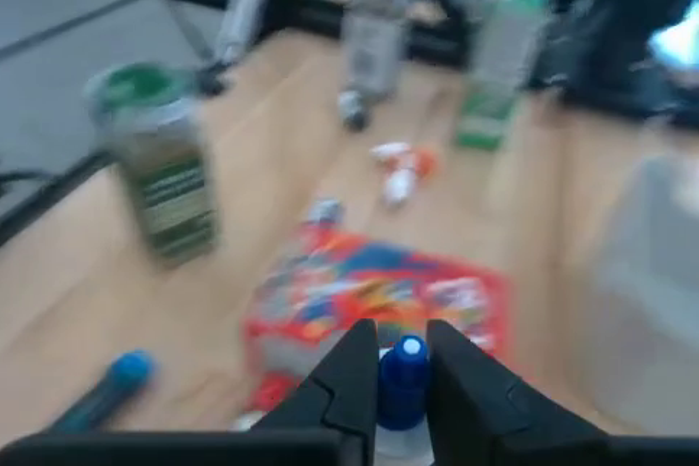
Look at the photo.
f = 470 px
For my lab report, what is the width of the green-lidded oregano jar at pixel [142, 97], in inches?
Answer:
1.6 inches
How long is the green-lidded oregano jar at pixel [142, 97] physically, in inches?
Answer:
4.3 inches
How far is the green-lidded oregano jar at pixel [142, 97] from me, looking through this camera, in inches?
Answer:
8.5 inches
